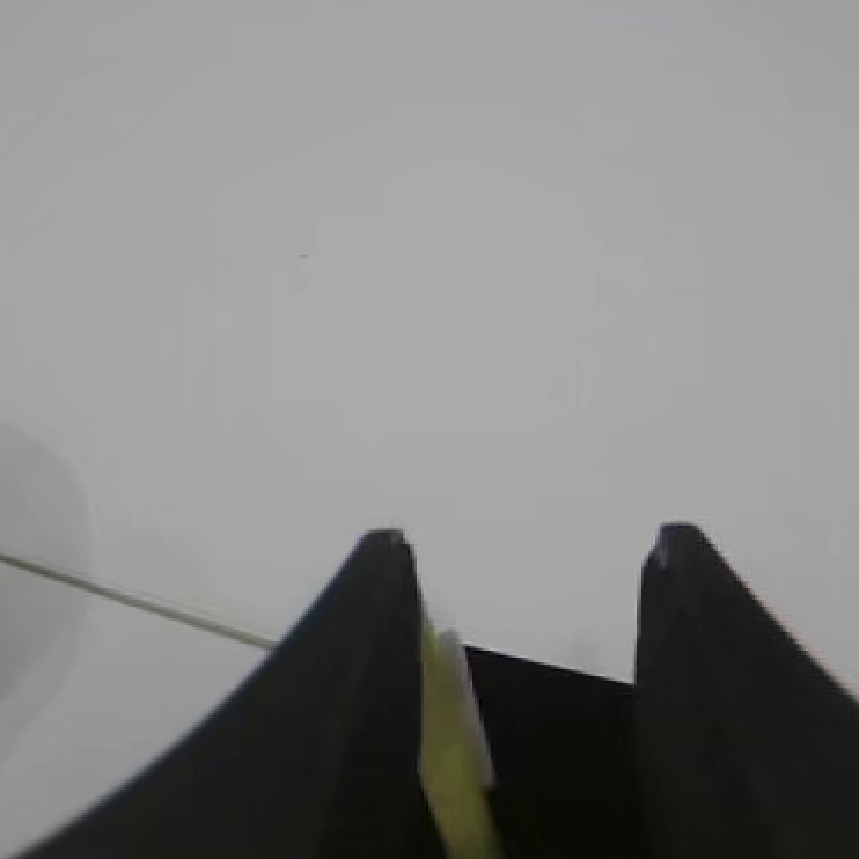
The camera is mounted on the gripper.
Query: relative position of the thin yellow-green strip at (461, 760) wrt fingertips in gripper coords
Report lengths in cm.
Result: 0.9 to the left / 5.4 down / 2.6 forward
